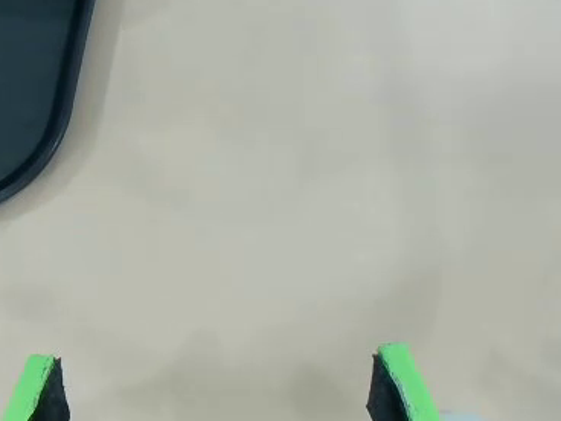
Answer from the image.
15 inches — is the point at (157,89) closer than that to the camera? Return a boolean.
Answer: true
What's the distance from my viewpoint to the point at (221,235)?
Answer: 10.4 inches
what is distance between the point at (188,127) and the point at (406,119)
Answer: 4.5 inches
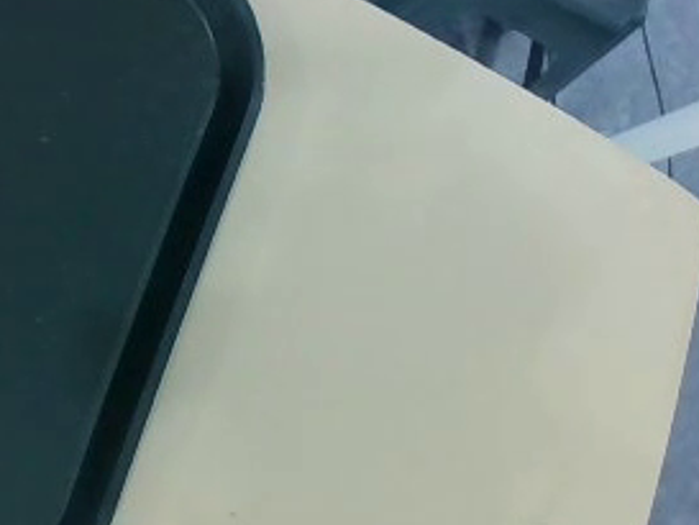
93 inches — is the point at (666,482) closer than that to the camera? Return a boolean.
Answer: true
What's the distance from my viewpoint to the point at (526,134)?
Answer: 15.9 inches
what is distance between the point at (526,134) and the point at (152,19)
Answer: 6.7 inches
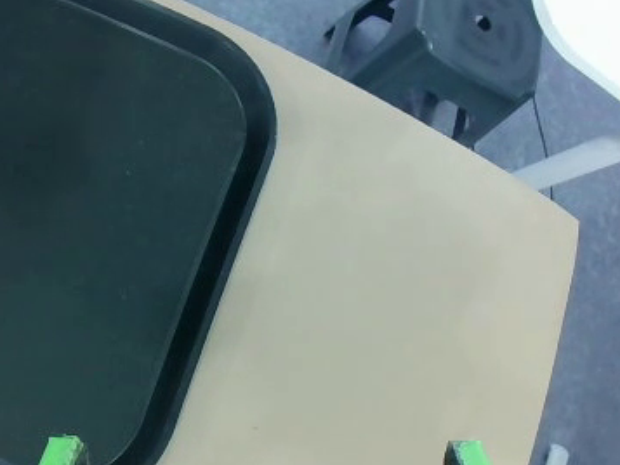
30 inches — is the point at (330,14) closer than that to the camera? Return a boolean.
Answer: false
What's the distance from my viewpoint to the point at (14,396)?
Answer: 10.9 inches
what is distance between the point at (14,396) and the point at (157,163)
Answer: 5.5 inches
